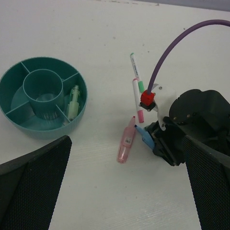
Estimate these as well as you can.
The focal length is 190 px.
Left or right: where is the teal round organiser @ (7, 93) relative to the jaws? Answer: From what I can see, left.
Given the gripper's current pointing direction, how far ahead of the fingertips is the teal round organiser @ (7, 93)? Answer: Roughly 185 millimetres ahead of the tips.
